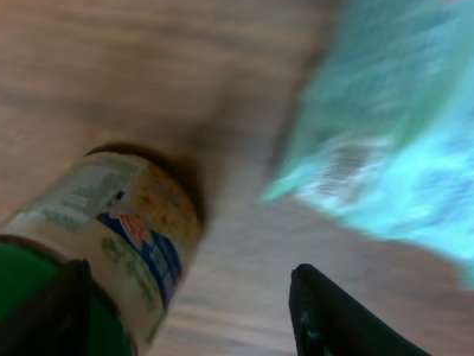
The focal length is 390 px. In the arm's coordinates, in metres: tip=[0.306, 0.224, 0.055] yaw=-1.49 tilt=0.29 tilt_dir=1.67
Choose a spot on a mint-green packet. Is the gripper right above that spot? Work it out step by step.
Mint-green packet: pixel (429, 156)
Where the gripper would land: (241, 165)
Offset right in the image ≈ 0.062 m
Offset up in the image ≈ 0.014 m
Image right, in the arm's axes = (cos(yaw), sin(yaw)) = (cos(-1.49), sin(-1.49)) = (0.081, -0.997)
Image up, in the arm's axes = (-sin(yaw), cos(yaw)) = (0.997, 0.081)
Move = offset right × image right + offset up × image up = 0.062 × (0.081, -0.997) + 0.014 × (0.997, 0.081) = (0.019, -0.061) m
New position = tip + move = (0.306, 0.224) + (0.019, -0.061) = (0.325, 0.163) m
Length of the move = √(0.019² + (-0.061)²) = 0.064 m
Lined up (within 0.02 m)? 0.064 ≥ 0.02, so no
